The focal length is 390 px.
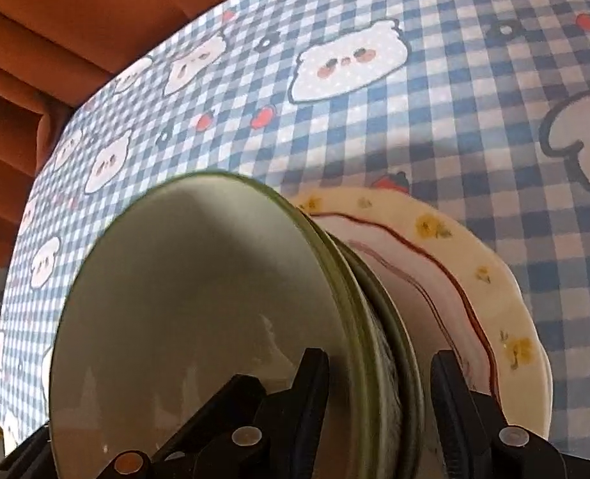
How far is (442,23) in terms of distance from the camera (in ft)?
0.838

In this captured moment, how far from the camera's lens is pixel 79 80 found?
1.933ft

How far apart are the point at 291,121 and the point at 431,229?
177mm

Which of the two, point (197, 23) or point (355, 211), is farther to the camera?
point (197, 23)

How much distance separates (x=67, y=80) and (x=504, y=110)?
0.692 meters

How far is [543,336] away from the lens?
0.151 metres

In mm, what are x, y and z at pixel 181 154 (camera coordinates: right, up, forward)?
(-111, 81, 365)

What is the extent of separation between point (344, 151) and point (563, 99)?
0.145 m

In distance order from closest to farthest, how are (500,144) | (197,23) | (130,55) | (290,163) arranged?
1. (500,144)
2. (290,163)
3. (197,23)
4. (130,55)

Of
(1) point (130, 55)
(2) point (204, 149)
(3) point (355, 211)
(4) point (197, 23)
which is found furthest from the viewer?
(1) point (130, 55)

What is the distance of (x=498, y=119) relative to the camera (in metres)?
0.202

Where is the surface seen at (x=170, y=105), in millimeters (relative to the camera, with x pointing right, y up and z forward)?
(-149, 154, 424)

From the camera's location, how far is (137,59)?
1.883 feet

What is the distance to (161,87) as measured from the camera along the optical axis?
0.464m

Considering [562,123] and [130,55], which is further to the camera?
[130,55]

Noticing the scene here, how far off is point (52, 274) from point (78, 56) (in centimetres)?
36.1

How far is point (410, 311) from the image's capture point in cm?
14.5

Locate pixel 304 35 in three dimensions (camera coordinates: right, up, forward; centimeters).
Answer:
(0.1, 19.2, 33.8)

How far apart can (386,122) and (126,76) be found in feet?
1.672

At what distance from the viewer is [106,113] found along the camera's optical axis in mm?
551

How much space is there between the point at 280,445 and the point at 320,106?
25.6 cm

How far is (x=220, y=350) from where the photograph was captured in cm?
13.7

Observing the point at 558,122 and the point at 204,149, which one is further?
the point at 204,149
